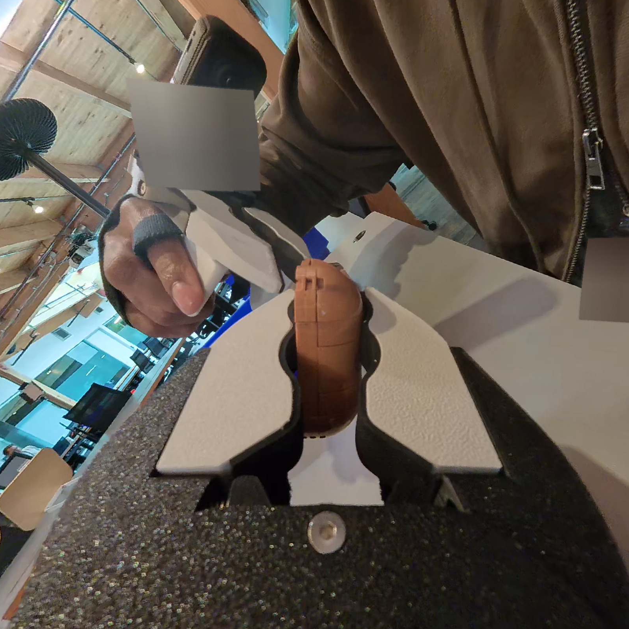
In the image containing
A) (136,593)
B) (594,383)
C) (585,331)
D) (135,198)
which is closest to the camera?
(136,593)

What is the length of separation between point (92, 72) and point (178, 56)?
5.140ft

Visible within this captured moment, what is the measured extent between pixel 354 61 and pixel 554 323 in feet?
0.832

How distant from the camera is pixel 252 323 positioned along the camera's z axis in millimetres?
105

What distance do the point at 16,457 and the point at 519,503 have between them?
303.3cm

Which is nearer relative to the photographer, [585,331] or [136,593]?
[136,593]

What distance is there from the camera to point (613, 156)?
0.517 ft

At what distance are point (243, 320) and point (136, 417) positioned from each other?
0.142 ft

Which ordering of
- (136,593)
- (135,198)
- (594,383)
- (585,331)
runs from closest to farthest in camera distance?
(136,593) < (594,383) < (585,331) < (135,198)

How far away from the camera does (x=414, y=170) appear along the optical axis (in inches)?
128.75

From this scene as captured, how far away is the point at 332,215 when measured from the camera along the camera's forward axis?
1.353ft

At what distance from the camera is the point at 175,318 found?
21.9 centimetres

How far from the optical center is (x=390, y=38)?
225 mm

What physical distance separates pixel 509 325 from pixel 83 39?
5.147 meters

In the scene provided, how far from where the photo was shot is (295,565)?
0.046 metres

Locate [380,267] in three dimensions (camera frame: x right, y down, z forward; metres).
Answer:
(0.101, -0.070, 0.475)

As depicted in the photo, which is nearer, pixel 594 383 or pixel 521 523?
pixel 521 523

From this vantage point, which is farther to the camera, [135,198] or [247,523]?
[135,198]

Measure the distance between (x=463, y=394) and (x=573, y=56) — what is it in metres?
0.185

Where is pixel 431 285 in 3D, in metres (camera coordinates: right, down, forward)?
(0.128, -0.031, 0.335)

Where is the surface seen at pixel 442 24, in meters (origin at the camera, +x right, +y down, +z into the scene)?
(0.083, -0.186, 0.200)

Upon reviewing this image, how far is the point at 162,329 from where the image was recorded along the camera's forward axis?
230 mm

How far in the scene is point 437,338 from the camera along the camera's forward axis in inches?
3.76
